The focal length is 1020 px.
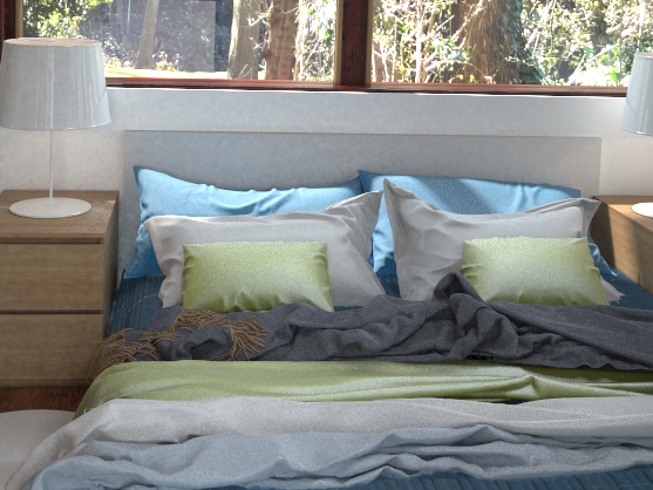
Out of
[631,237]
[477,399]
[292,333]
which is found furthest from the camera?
[631,237]

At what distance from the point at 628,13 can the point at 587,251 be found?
122 cm

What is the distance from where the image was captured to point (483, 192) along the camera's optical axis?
12.8ft

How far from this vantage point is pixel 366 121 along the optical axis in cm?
398

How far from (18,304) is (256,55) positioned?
133 cm

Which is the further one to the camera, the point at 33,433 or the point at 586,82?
the point at 586,82

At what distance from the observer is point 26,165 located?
12.7ft

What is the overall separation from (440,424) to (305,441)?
31 cm

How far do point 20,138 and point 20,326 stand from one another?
0.81 m

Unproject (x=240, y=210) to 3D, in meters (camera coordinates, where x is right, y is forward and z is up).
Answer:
(-0.30, 3.67, 0.12)

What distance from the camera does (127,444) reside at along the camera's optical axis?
2.30 metres

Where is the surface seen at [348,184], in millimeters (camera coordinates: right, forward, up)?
(84, 3902, 229)

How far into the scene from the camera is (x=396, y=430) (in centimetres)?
236

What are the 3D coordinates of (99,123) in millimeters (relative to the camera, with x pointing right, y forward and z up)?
(-772, 3444, 407)

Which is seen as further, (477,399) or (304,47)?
(304,47)

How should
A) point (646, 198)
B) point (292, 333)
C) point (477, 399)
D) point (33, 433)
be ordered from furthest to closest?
point (646, 198) → point (33, 433) → point (292, 333) → point (477, 399)

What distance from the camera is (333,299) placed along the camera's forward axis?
3392 millimetres

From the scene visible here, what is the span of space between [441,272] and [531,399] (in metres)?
0.82

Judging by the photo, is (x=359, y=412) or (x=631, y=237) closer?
(x=359, y=412)

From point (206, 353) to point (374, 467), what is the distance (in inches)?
27.6

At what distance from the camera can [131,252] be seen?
3966mm

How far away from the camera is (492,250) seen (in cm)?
340

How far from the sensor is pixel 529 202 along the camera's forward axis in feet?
12.8
